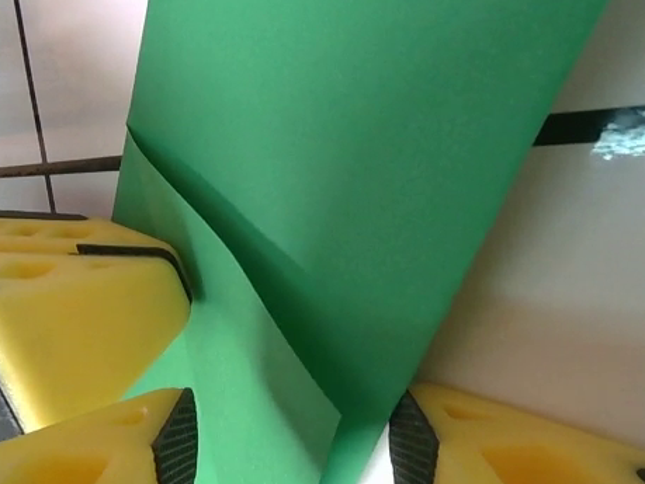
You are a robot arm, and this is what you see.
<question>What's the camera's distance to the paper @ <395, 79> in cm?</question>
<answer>around 8.0cm</answer>
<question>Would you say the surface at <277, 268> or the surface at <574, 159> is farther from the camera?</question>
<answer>the surface at <277, 268></answer>
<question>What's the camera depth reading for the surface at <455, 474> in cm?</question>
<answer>around 6.5cm</answer>
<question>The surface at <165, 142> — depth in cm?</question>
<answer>around 12.2cm</answer>
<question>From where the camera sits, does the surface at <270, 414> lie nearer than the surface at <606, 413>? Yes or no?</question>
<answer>no</answer>
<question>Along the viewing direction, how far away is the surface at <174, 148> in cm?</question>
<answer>around 12.0cm</answer>
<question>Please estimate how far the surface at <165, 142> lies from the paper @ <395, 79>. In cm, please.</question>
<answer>around 6.3cm</answer>
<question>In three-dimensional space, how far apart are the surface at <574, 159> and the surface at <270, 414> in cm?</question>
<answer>around 7.8cm</answer>
